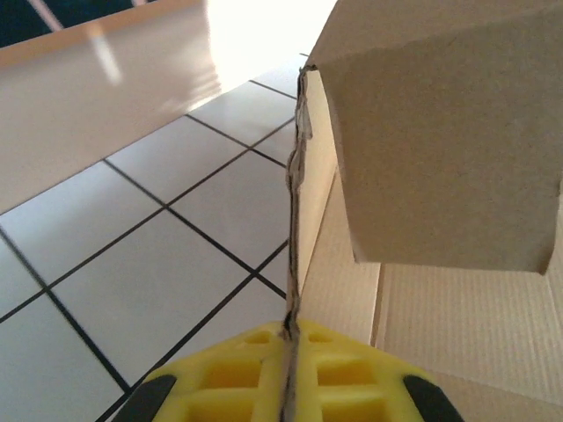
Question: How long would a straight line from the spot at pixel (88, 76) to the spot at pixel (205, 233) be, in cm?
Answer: 17 cm

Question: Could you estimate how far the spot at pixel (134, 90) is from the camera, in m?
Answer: 0.32 m

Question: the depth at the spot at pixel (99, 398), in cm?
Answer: 19 cm

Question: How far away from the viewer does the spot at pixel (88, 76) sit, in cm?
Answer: 29 cm

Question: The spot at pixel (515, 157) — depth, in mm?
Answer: 71 mm

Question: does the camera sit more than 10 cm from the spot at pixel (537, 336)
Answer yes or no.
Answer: yes

